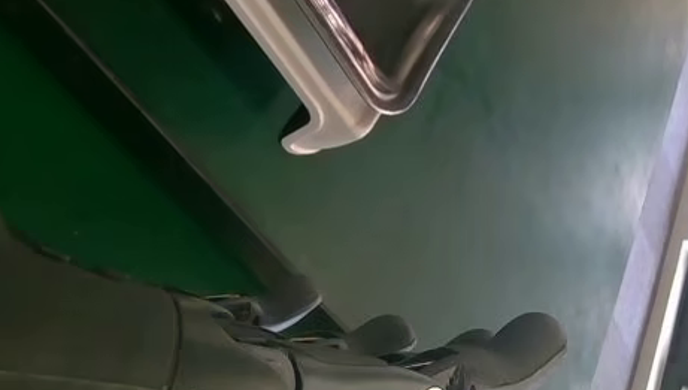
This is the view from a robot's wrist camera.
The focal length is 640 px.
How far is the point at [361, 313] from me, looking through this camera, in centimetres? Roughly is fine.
35 cm

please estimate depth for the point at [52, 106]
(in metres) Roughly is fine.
0.24 m

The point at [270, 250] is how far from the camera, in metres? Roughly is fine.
0.30 m

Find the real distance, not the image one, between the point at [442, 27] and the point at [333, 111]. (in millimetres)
59 mm

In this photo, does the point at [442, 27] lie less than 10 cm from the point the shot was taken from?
no

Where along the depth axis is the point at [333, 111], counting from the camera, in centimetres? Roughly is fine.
24 cm

